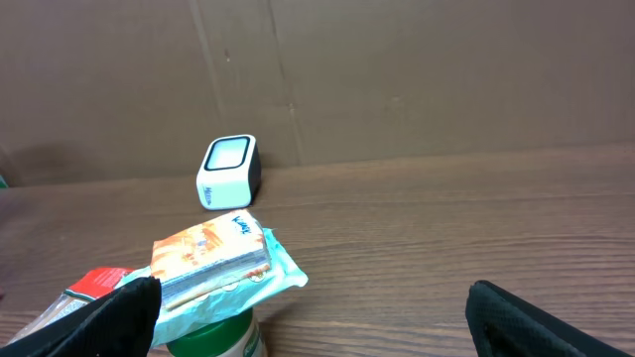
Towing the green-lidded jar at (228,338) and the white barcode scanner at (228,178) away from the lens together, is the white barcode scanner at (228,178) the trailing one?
No
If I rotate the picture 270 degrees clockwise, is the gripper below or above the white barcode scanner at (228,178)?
Above
